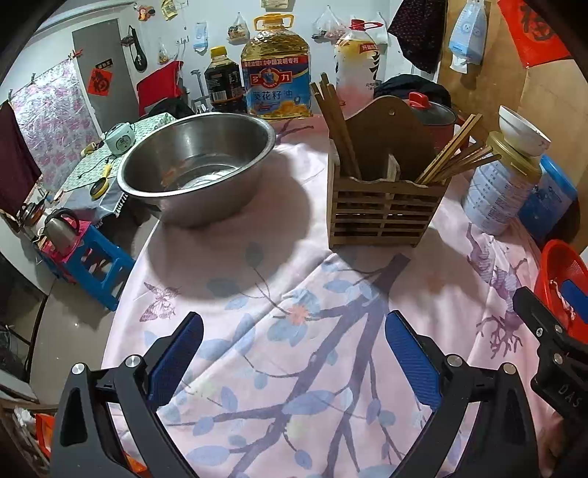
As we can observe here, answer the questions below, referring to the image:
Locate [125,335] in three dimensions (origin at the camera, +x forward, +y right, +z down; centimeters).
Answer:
(24.0, -24.4, 12.3)

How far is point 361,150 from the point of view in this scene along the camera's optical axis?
9.80 inches

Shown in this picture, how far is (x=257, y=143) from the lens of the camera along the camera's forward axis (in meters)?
0.377

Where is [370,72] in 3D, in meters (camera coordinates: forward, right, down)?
(0.368, 0.167, -0.394)

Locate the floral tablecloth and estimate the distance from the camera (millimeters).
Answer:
(294, 349), 241 millimeters

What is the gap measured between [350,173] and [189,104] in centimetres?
281.8

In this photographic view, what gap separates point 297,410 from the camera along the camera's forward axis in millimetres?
199

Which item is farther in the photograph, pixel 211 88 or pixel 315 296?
pixel 211 88

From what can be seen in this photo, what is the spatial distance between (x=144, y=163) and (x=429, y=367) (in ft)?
1.574

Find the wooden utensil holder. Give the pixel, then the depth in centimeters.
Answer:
(384, 205), 25.5 centimeters

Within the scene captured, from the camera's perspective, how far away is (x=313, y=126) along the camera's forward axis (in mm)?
506

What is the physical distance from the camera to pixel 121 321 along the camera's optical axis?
9.93 inches

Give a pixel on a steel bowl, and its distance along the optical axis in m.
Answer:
[199,165], 0.427 m

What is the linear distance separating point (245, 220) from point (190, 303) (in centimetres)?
15.8

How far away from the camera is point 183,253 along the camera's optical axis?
322mm

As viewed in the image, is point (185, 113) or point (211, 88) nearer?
point (211, 88)

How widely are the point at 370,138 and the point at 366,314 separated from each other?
0.214 meters

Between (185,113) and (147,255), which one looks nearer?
(147,255)

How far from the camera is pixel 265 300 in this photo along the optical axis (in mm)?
280

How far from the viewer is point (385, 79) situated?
171.2 centimetres
